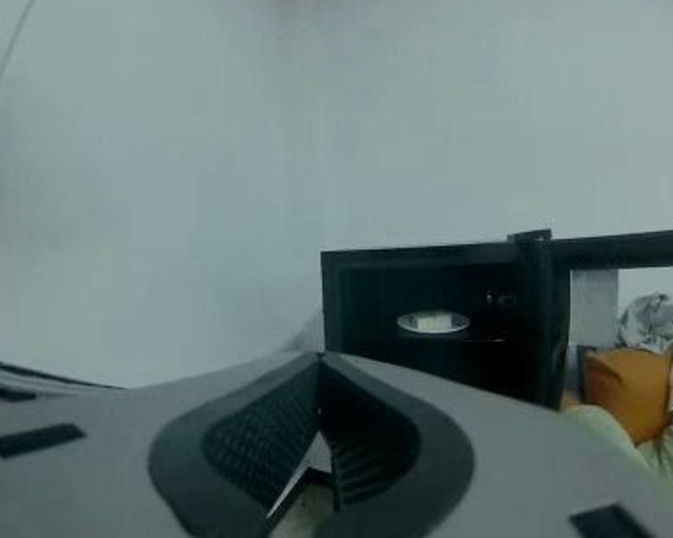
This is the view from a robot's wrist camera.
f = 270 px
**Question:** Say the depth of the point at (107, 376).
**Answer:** The camera is 16.0 inches from the point at (107, 376).

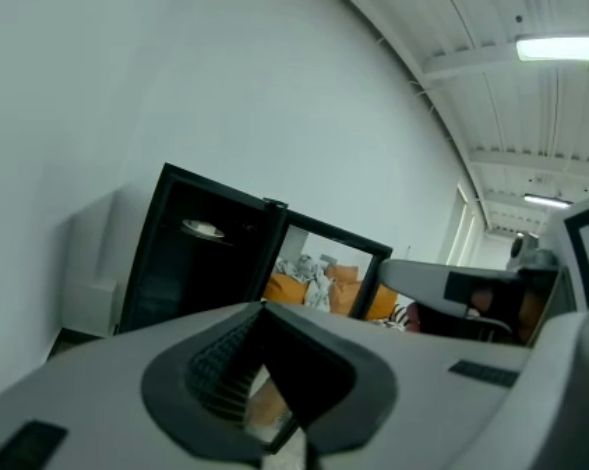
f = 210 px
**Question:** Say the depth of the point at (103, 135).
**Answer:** The camera is 23.8 inches from the point at (103, 135).

